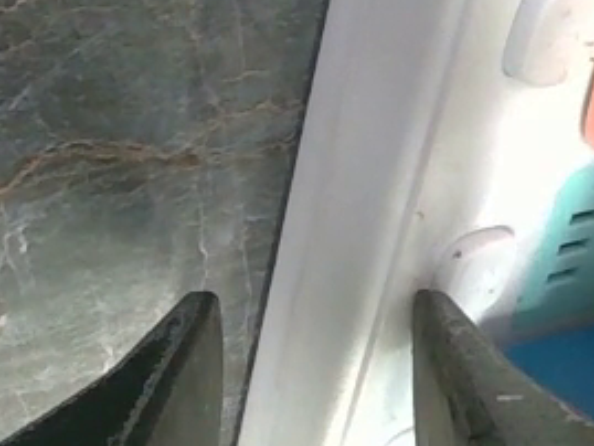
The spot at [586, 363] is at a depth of 0.161 m.
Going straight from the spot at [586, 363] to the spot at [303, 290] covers 0.050 m.
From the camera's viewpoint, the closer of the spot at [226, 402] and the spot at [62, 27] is the spot at [62, 27].
